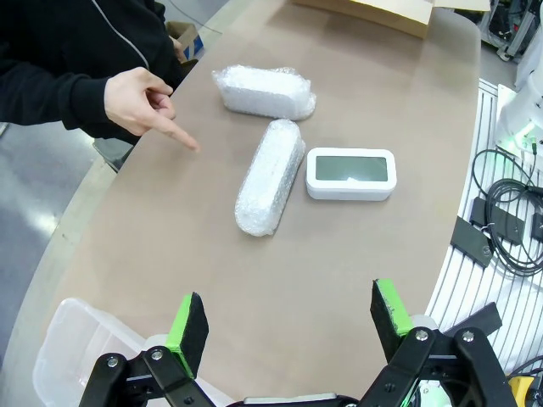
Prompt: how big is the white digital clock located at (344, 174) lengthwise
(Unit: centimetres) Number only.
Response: 13.6

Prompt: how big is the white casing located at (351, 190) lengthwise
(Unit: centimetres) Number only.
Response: 13.6

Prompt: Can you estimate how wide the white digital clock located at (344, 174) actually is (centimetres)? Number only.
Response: 7.8

